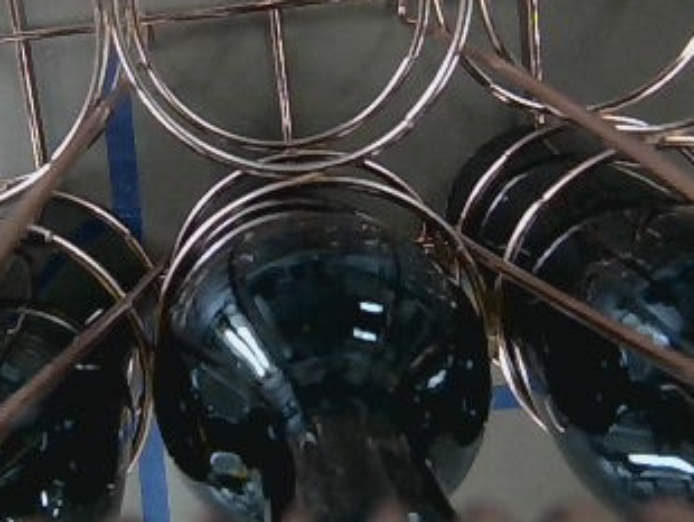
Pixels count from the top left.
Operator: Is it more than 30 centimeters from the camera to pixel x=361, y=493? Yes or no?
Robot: no
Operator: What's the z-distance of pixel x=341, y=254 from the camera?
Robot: 21.0 centimeters
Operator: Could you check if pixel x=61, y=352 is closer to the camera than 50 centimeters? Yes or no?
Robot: yes
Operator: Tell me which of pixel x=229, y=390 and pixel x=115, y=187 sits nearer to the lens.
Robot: pixel x=229, y=390
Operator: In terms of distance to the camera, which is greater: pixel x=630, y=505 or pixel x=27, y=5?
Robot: pixel x=27, y=5
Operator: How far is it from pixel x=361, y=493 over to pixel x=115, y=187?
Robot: 24.8 centimeters
